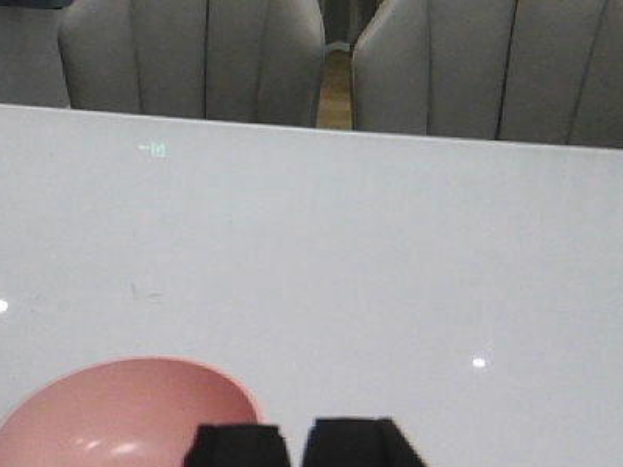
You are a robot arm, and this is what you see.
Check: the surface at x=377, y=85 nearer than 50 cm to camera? no
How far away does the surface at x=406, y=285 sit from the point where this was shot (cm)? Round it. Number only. 61
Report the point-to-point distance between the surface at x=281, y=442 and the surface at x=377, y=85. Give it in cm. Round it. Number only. 117
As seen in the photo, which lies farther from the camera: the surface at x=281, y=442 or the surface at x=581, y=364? surface at x=581, y=364
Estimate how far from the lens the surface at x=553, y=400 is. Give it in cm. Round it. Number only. 49
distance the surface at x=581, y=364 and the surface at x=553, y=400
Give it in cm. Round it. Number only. 5
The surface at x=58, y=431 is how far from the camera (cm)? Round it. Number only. 39
